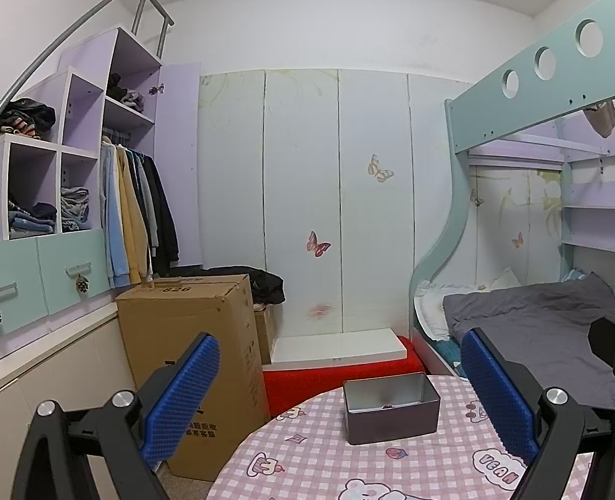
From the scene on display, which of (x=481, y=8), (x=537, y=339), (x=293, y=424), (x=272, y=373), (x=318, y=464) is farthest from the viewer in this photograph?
(x=481, y=8)

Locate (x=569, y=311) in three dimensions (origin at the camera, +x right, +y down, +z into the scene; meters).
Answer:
(1.248, 0.310, 1.098)

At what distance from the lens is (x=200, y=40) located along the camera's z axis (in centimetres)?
149.6

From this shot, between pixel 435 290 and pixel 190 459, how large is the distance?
1455mm

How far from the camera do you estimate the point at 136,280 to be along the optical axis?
1.117 m

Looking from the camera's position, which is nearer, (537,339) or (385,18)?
(537,339)

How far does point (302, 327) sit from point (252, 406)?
711 mm

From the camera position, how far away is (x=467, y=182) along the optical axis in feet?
5.045

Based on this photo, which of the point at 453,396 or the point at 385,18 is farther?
the point at 385,18

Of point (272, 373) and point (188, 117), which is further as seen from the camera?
point (188, 117)

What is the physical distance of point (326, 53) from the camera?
1.510m

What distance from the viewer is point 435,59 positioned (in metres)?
1.503

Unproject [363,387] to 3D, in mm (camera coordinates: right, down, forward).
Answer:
(90, 235, 490)

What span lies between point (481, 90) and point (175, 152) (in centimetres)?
152.9

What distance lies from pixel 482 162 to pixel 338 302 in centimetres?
113.6

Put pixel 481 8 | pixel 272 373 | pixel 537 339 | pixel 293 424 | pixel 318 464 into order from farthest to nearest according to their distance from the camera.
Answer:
pixel 481 8, pixel 272 373, pixel 537 339, pixel 293 424, pixel 318 464

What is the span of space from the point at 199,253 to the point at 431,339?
1.230 m

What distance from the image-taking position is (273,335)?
5.085 feet

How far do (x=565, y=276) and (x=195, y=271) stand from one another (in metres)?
2.295

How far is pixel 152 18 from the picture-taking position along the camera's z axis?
144.8 cm

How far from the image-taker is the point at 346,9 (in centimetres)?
147.3

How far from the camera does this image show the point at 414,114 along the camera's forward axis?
5.023 feet

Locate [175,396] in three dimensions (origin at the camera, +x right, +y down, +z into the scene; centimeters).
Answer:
(-4.0, 4.3, 8.0)
